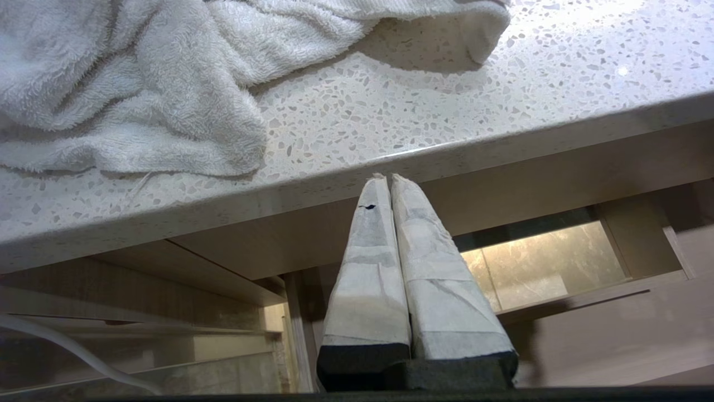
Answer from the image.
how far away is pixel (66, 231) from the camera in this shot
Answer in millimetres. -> 165 mm.
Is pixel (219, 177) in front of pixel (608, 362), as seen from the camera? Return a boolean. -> True
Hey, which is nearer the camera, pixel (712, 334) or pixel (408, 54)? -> Pixel (408, 54).
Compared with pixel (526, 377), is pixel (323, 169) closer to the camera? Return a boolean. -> True
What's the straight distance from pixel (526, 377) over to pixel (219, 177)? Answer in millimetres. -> 704 mm.
